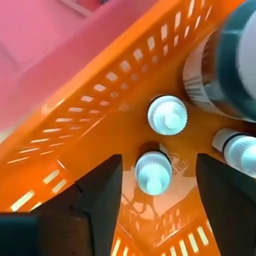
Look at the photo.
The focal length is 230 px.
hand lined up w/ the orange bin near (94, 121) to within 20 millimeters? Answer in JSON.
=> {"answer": false}
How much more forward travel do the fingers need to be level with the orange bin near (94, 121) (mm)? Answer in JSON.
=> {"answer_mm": 34}
